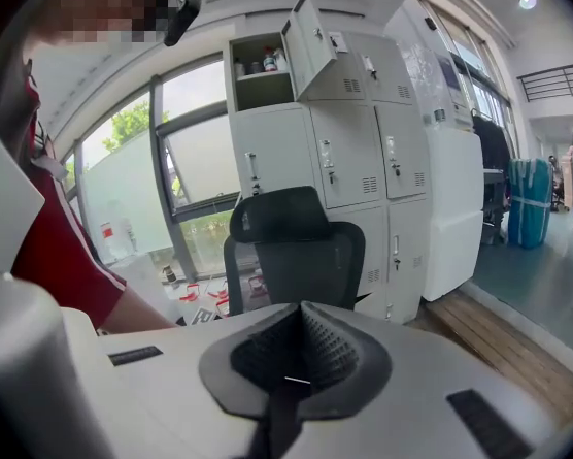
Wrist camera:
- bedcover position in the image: Not in this picture.
- pixel <317, 168> camera depth (centimetres): 59
- the lockers near <345, 166> → pixel <327, 171> length (centimetres): 8
- camera depth of pixel <172, 298> (centimetres): 111
